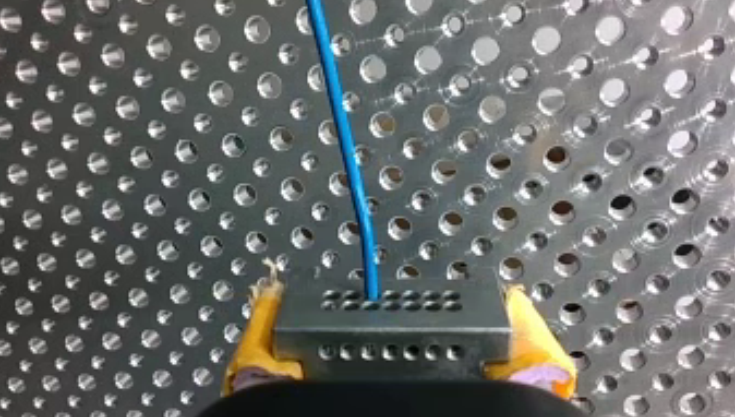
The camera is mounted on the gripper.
Of the spot at (179,103) and the dark connector block at (391,322), the lower depth value goes to the dark connector block at (391,322).
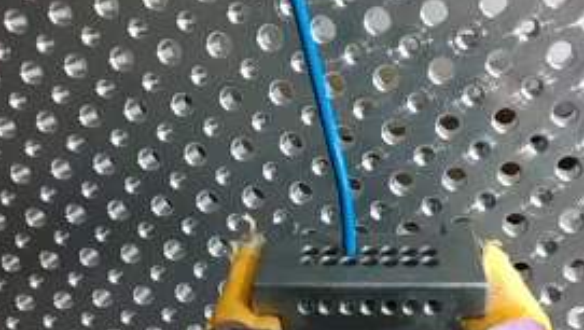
Of the perforated table at (61,119) and the spot at (425,44), the lower depth value goes to the spot at (425,44).
